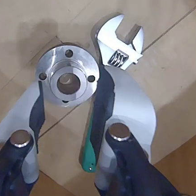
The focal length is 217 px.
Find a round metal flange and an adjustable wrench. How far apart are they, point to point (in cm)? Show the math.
Round metal flange: at (66, 76), depth ≈ 17.8 cm
Adjustable wrench: at (118, 44), depth ≈ 17.8 cm
Gap across the image ≈ 5.1 cm
Depth gap = 17.8 - 17.8 = 0.0 cm
Distance = √(gap across the image² + depth gap²) = √(5.1² + 0.0²) = 5.1 cm
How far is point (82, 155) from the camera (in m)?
0.23
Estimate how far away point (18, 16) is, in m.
0.17
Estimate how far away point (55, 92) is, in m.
0.18
